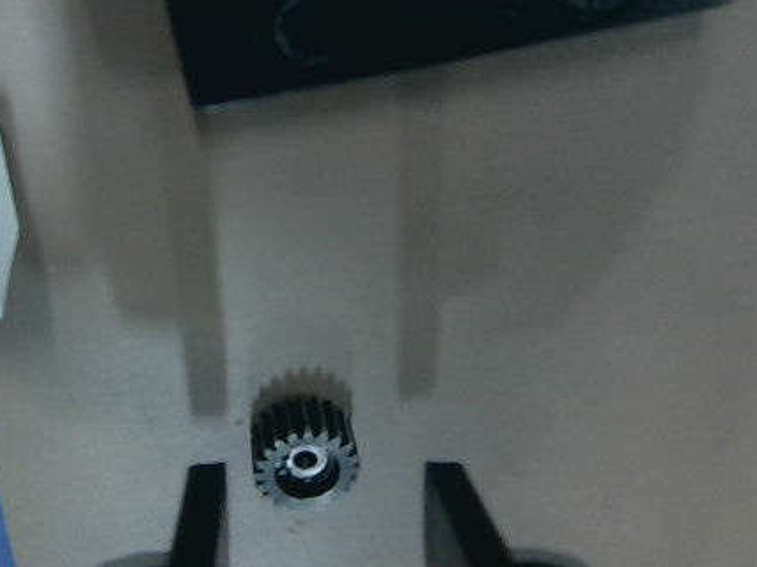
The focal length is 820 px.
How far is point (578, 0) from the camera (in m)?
0.13
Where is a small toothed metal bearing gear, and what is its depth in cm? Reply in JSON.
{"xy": [305, 458], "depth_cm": 16.6}
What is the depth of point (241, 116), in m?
0.14
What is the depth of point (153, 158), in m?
0.14
